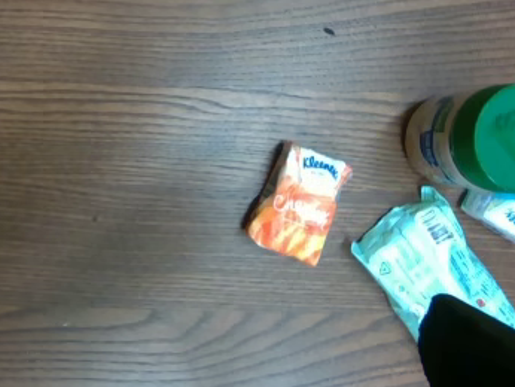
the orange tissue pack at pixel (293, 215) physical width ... 0.049 m
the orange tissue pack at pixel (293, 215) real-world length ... 0.072 m
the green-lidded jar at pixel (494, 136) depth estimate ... 0.277 m
